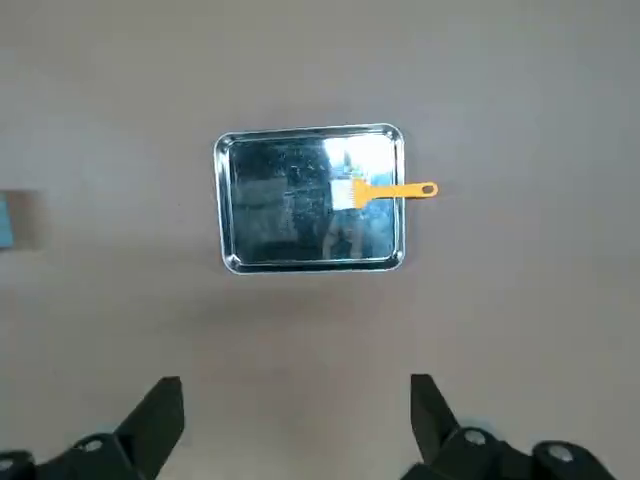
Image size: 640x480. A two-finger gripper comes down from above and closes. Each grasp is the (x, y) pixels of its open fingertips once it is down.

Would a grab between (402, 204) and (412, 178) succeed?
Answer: Yes

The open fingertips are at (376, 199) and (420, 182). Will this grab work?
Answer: No

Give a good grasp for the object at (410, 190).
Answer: [[404, 176], [404, 205]]

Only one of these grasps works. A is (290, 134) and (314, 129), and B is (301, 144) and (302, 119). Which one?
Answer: B

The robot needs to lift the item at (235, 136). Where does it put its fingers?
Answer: [[306, 121], [307, 141]]

